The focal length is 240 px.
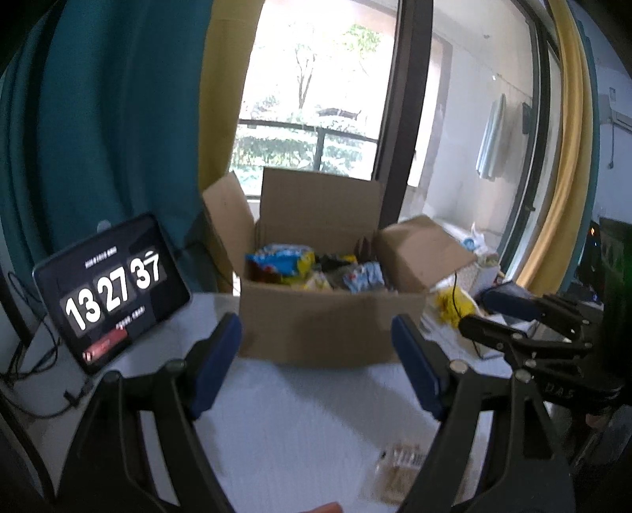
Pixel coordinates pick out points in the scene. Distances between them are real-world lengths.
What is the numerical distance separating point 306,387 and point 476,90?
2.563 m

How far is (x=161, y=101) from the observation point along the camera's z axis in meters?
0.229

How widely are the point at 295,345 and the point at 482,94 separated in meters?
2.529

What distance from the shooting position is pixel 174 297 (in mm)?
361

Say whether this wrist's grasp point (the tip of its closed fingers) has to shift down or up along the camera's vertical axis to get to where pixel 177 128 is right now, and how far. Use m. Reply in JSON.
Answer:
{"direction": "up", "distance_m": 0.213}

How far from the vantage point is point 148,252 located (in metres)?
0.329

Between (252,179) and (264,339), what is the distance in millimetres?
1713

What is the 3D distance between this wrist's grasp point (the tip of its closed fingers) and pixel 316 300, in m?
0.168

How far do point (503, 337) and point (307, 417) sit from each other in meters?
0.252

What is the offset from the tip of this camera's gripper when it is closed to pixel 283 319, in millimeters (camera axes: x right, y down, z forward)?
(-39, 44, 164)

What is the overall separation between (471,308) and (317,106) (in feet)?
6.027

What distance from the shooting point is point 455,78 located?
1.526 meters

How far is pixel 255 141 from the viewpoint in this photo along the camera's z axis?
65.32 inches

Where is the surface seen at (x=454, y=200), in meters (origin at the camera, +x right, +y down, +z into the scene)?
(1.442, -0.574, 2.165)

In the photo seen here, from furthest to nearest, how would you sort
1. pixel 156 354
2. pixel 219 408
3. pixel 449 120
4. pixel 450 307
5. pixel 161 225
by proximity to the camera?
pixel 449 120, pixel 450 307, pixel 161 225, pixel 156 354, pixel 219 408

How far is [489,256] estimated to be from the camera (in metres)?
0.505

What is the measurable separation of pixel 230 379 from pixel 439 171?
239.5cm

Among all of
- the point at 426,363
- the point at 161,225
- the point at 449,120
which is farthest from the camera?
the point at 449,120

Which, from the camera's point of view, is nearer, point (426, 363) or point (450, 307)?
point (426, 363)

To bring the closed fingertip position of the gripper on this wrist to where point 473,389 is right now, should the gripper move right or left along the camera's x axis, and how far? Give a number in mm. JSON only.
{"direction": "right", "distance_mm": 53}

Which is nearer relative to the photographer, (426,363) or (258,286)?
(426,363)

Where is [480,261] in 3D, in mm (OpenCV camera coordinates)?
(395, 13, 480)

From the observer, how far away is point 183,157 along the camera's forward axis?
300mm

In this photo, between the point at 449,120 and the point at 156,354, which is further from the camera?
the point at 449,120

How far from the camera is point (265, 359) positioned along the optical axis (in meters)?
0.304

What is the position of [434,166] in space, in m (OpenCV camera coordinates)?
(1.147, -0.855, 2.001)

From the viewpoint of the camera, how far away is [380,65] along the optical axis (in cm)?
159.2
